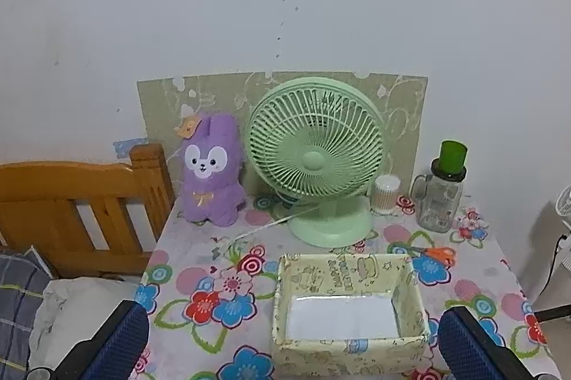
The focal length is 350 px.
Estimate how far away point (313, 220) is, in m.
0.70
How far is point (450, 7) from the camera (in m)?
0.55
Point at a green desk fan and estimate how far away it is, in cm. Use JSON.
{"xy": [313, 133], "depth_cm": 48.1}
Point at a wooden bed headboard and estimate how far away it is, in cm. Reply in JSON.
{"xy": [29, 199], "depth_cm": 77.7}
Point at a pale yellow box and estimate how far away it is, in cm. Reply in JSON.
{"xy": [329, 274], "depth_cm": 52.5}
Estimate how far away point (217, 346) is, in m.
0.49
